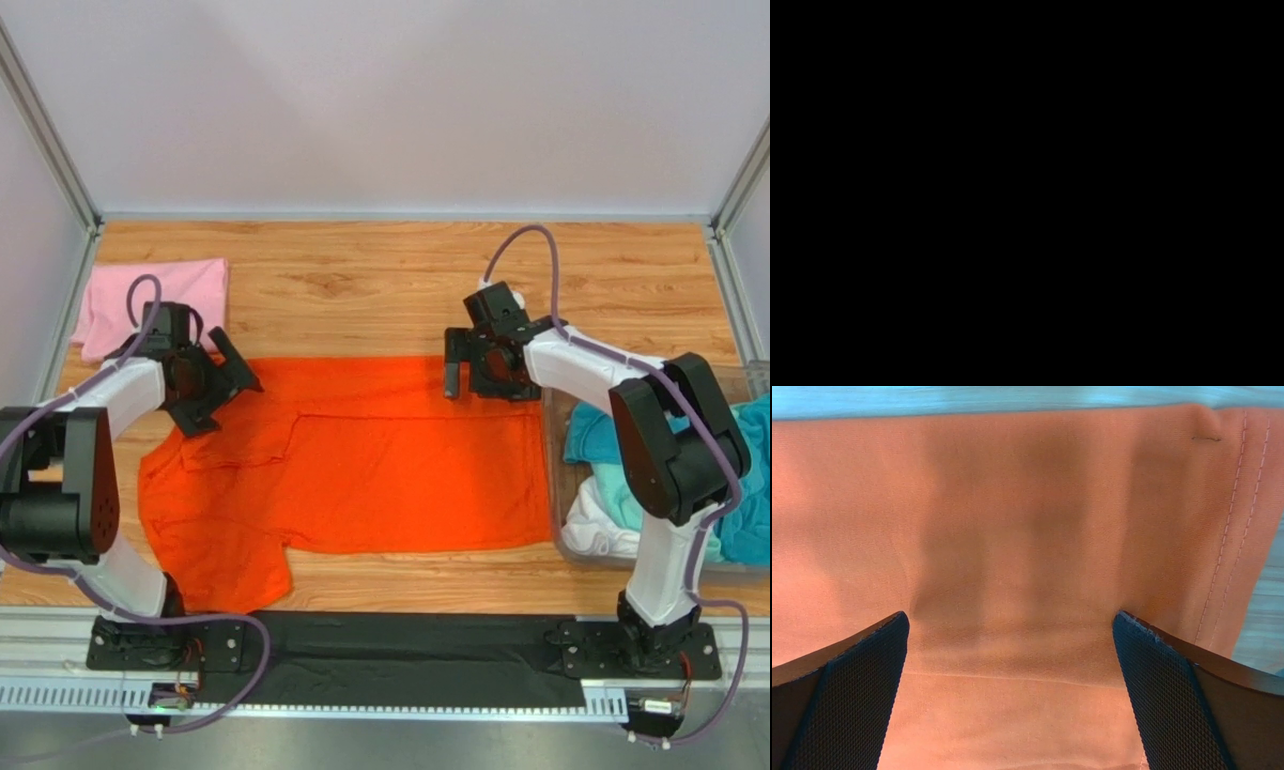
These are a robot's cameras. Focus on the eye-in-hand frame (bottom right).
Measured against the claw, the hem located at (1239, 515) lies right.
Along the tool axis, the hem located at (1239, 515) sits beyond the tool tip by 0.7 inches.
